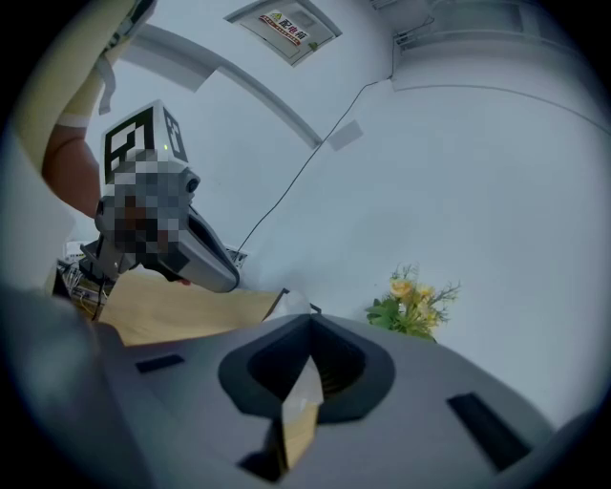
In this image, is the spot at (319, 326) over 200 millimetres away from the camera? Yes or no?
No

Compared to the spot at (372, 204), how much farther from the lens is the spot at (264, 230)? No need to be exact. Write numbers in words.
Three hundred twenty-three millimetres

Please determine how far apart the spot at (217, 314) and the spot at (436, 272) are. No need to be exact. Write numbers in words.
Five hundred sixty-three millimetres

If I drew a straight line from the spot at (264, 230) to the spot at (184, 174), how long would it be? No need to be exact. Write numbers in words.
Seven hundred twenty-seven millimetres

I want to know how far the spot at (217, 314) is from the camera. No need to be exact. Write numbers in words.
Two hundred ninety-five millimetres

Need to know if the spot at (184, 174) is further from the camera than the spot at (440, 252). Yes or no?
No

Could you estimate how far the spot at (436, 272) is from the camera? No need to be exact. Write numbers in words.
Two hundred ninety-seven millimetres

What distance is there between the spot at (440, 252) and the spot at (319, 326)? No need to be exact. Write numbers in words.
Four hundred four millimetres

